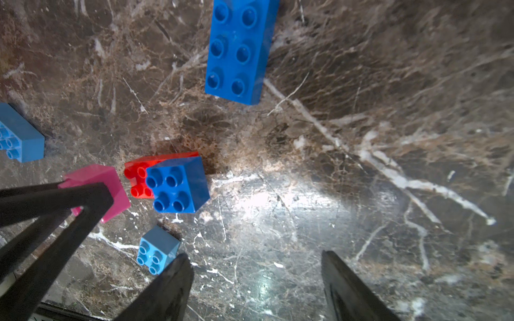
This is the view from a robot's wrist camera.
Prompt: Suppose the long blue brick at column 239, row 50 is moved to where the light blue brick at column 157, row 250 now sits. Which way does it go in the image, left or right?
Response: Left

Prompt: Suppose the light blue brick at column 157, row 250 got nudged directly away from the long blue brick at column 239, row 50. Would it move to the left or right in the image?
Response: Left

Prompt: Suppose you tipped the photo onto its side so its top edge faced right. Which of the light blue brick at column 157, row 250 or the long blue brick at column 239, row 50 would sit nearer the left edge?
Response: The light blue brick

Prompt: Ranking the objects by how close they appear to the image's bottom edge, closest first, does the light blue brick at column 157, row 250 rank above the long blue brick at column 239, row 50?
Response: Yes

